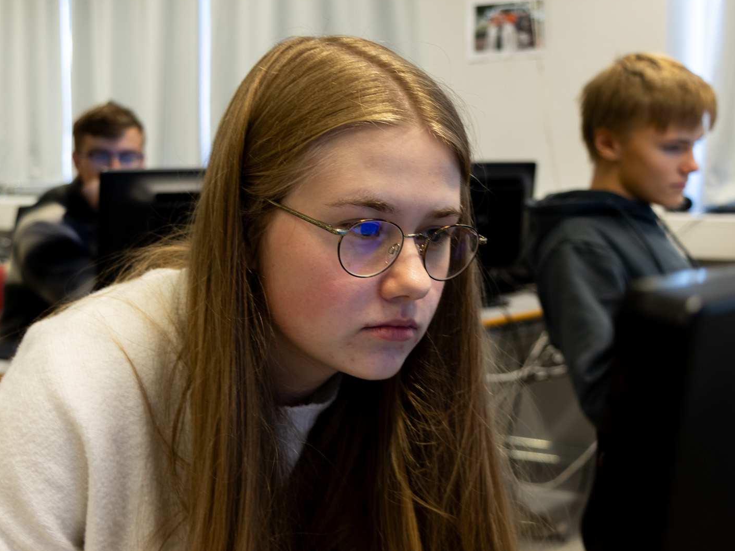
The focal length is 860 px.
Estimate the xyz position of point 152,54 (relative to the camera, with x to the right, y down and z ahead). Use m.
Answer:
(-1.26, -1.30, 4.93)

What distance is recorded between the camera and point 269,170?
0.82 metres

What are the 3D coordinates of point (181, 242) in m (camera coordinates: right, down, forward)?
(-0.24, -0.04, 1.11)

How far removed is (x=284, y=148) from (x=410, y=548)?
0.42m

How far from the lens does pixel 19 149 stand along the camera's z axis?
5552 mm

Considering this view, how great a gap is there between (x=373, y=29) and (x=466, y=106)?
3.41 metres

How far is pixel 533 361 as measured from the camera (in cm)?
347

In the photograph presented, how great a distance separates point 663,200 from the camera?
78.7 inches

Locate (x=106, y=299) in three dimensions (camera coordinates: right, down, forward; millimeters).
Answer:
(-271, 25, 877)

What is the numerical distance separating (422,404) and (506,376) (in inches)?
13.9

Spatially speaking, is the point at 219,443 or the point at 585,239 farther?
the point at 585,239

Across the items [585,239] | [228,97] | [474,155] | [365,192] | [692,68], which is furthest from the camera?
[228,97]

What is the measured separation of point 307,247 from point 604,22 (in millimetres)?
3115

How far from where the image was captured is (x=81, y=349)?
79 centimetres

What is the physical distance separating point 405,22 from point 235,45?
1025mm

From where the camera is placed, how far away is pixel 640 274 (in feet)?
6.28

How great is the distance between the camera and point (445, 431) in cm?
93

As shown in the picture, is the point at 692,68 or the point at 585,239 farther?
the point at 692,68

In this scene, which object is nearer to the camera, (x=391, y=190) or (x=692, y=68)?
(x=391, y=190)

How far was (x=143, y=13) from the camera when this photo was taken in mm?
4992

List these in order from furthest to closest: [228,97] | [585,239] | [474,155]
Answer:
[228,97], [585,239], [474,155]

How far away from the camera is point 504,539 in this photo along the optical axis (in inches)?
36.6

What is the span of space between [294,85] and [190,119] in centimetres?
417
